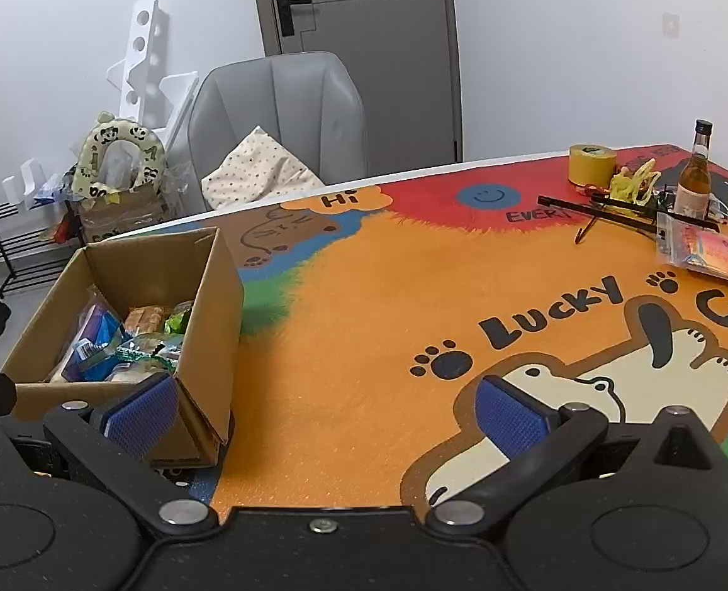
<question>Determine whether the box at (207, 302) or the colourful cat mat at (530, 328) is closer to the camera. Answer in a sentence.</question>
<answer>The closer one is the box.</answer>
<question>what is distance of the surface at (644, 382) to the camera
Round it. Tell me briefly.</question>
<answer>About 0.35 m from the camera.</answer>
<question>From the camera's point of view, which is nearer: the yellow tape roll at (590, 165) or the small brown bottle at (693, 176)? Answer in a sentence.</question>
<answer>The nearer one is the small brown bottle.</answer>
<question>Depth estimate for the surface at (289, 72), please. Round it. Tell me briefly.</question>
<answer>1.17 m.</answer>
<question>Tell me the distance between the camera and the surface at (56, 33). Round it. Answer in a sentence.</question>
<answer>I'd estimate 1.51 m.</answer>
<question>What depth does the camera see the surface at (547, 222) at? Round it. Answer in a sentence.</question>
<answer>Its depth is about 0.59 m.</answer>
